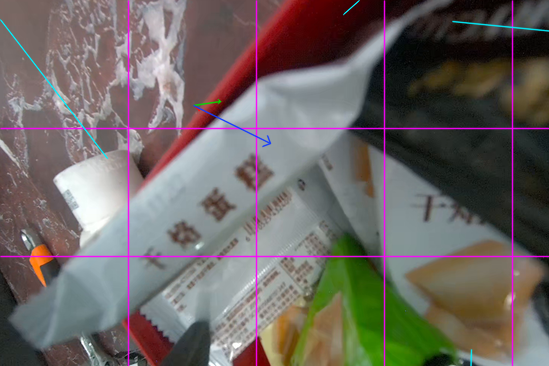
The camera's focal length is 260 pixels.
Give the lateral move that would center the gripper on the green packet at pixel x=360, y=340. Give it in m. Right by 0.017 m.
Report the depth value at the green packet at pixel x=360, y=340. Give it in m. 0.054 m.
